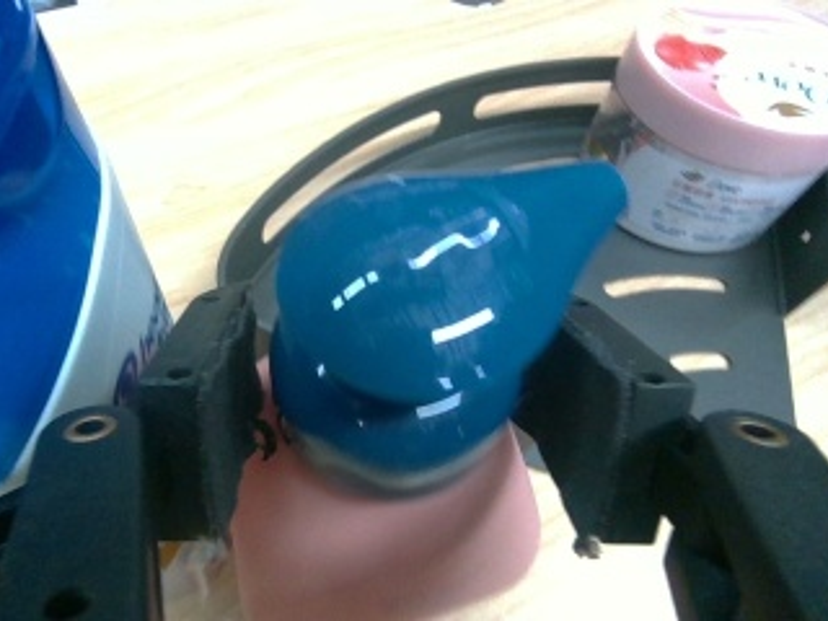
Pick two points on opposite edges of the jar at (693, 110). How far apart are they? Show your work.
Actual size ≈ 8.5 cm
Edges: (617, 72), (819, 173)
Size in pixels = √((819 − 617)² + (173 − 72)²) = 226 px
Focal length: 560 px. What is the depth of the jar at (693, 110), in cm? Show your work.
Distance = focal length × actual size / size in pixels = 560 × 8.5 / 226 = 21.1 cm
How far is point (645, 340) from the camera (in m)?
0.231
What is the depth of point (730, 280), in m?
0.248
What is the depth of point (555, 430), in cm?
9.1
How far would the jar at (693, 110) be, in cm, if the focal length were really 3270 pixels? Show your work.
Distance = focal length × actual size / size in pixels = 3270 × 8.5 / 226 = 123.0 cm
